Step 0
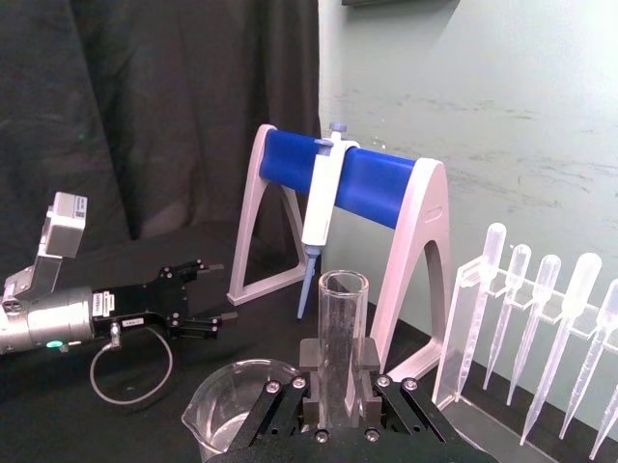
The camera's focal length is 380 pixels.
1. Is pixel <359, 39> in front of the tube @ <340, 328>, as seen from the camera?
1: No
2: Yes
1
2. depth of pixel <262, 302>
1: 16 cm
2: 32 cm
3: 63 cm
3
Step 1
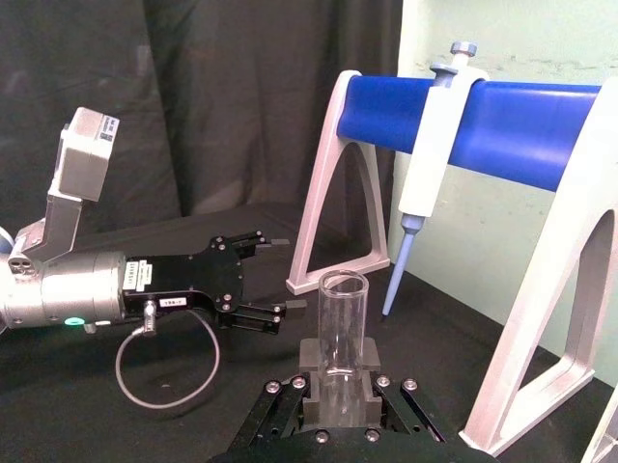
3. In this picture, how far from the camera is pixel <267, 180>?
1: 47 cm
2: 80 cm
2
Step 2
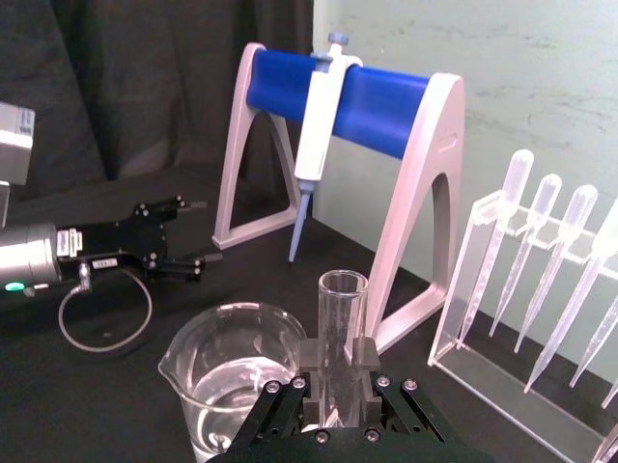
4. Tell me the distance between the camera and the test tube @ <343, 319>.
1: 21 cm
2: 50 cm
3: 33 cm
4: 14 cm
4
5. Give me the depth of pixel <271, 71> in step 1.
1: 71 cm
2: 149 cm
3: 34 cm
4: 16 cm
1
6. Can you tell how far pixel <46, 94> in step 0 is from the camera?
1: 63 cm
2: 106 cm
1
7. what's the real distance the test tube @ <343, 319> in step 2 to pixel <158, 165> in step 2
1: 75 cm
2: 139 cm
1
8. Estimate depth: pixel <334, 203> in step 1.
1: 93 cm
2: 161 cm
1
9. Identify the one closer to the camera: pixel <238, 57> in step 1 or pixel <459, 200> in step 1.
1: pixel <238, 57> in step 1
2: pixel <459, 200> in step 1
1
